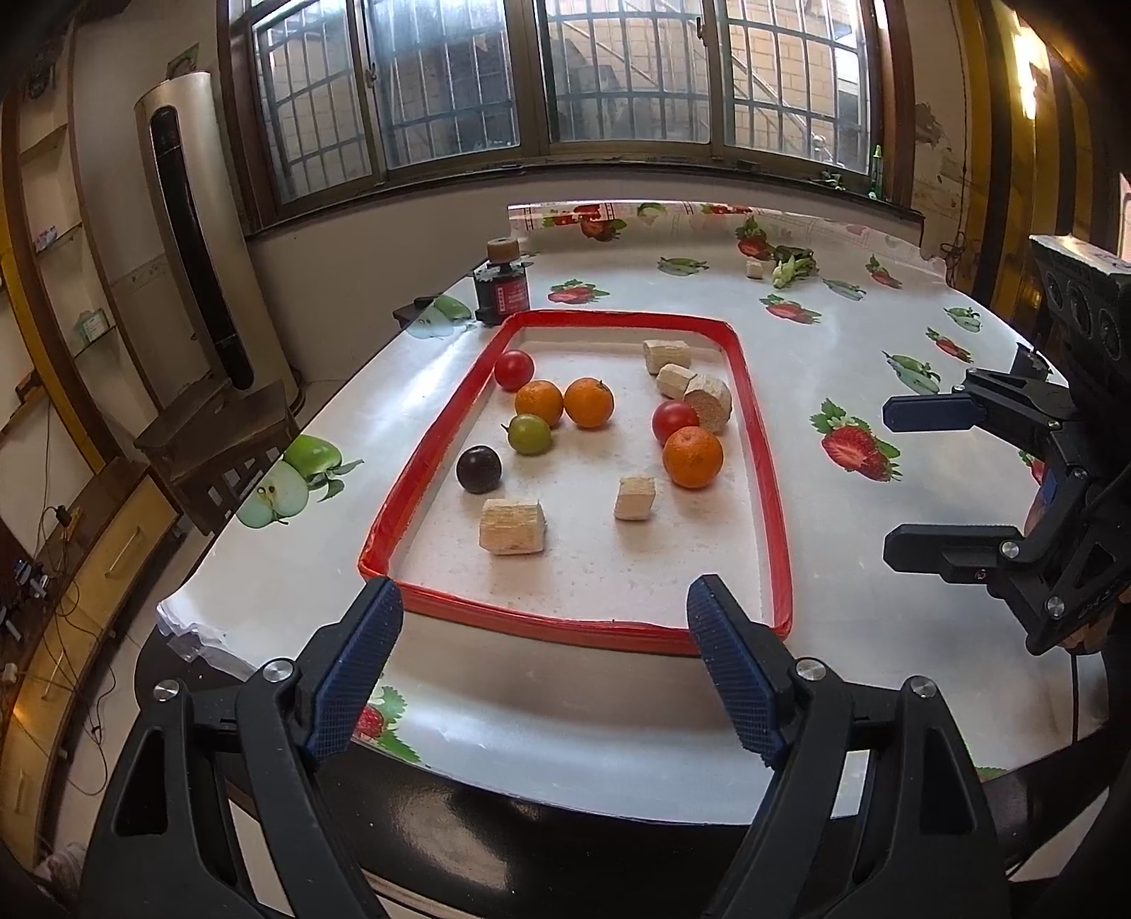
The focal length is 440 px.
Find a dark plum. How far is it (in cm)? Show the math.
Pixel: (478, 469)
Edges: (478, 445), (478, 495)
Size in the image = 495 - 445 = 50 px
True size ≈ 3.0 cm
Depth = focal length * true size / size in the image = 440 * 3.0 / 50 = 26.4 cm
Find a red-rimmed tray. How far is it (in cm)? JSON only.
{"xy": [767, 481], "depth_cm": 22.1}
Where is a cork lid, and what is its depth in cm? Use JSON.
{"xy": [503, 250], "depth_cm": 41.4}
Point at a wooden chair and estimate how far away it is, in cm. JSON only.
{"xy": [212, 438], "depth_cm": 95.8}
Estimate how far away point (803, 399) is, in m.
0.313
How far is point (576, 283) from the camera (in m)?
0.545
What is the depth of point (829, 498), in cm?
23.6
